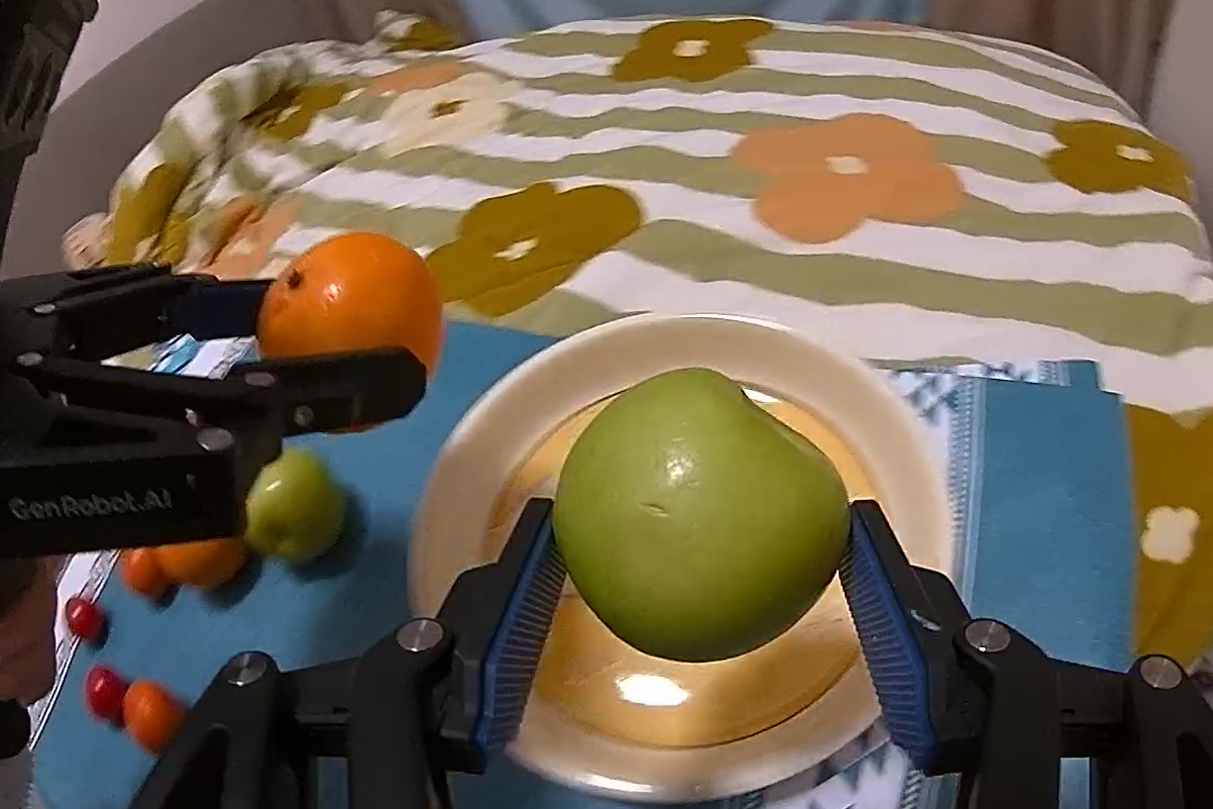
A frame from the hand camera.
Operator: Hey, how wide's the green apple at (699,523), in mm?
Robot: About 51 millimetres
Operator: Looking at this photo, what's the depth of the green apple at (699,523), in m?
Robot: About 0.094 metres
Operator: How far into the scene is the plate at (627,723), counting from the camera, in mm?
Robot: About 189 millimetres
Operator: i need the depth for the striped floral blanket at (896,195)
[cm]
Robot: About 68.1 centimetres
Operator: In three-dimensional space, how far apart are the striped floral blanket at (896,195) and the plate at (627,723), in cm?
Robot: About 63.9 centimetres
